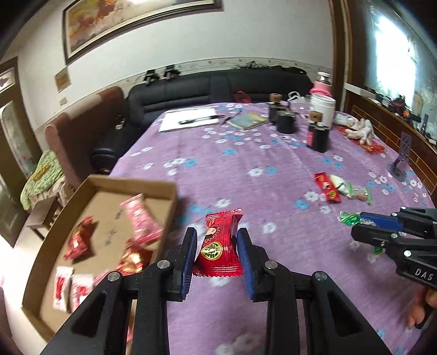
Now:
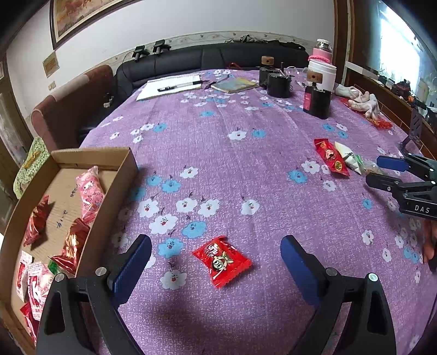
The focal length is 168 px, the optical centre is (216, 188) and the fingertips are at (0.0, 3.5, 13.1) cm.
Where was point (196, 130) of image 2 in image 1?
[222, 167]
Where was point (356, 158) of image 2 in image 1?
[347, 186]
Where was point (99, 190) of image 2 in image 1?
[150, 216]
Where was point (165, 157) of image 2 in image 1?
[200, 190]
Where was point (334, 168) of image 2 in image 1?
[329, 196]
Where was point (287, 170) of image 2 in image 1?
[294, 200]
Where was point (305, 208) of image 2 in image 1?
[307, 227]
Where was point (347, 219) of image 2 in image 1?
[338, 234]
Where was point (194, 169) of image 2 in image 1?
[226, 200]
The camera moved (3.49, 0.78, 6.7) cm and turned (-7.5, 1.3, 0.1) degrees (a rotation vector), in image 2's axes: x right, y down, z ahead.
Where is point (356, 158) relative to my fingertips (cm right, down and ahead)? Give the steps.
Match in image 1: (347, 186)
Lens distortion: too large to triangulate
Depth by eye: about 18.1 cm
Right of the camera: about 20.8 cm
Down from the camera: about -4.4 cm
From the fingertips = (right, down, depth) - fingertips = (20.8, -4.4, 18.1) - (0.0, 3.5, 13.1) = (20.8, -7.9, 5.0) cm
Between the fingers? no
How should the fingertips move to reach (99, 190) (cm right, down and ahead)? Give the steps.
Match in image 1: (150, 216)
Lens distortion: too large to triangulate
Depth by eye: about 16.1 cm
Right of the camera: about -13.6 cm
Down from the camera: about 0.3 cm
From the fingertips = (right, down, depth) - fingertips = (-13.6, 0.3, 16.1) - (0.0, 3.5, 13.1) = (-13.6, -3.2, 3.0) cm
Between the fingers? no
